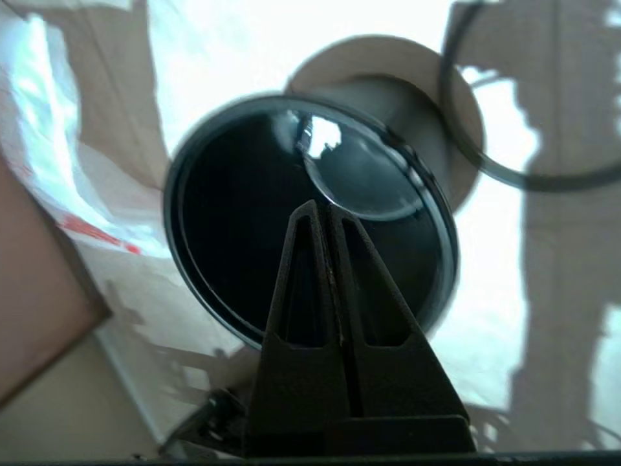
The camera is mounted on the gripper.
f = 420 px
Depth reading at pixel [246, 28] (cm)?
55.6cm.
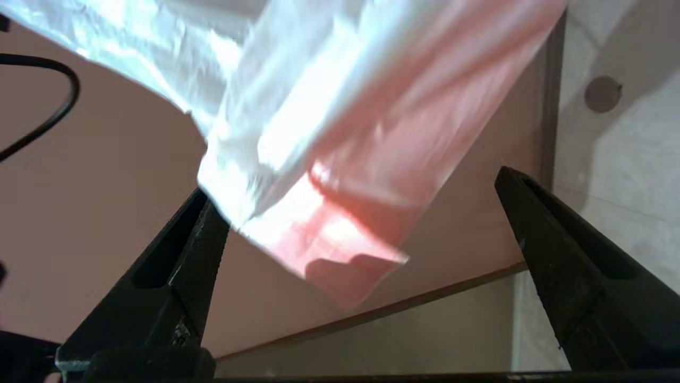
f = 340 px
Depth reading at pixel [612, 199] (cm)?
58.5cm.
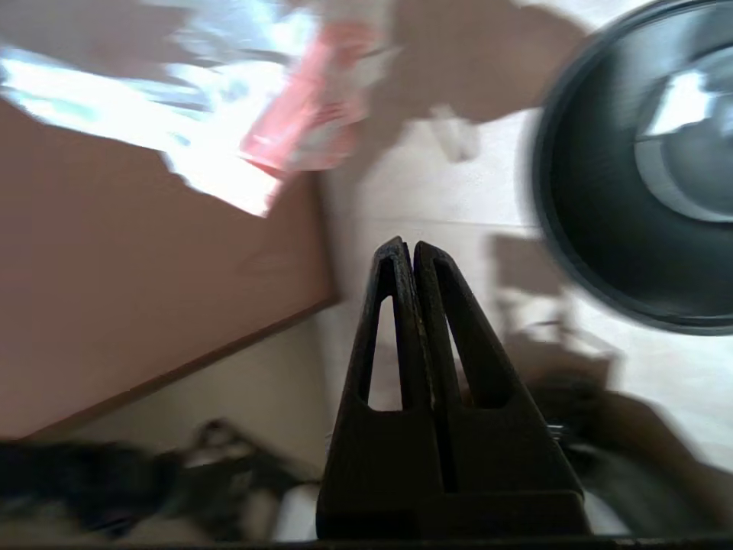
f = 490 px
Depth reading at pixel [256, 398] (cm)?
101.1cm.
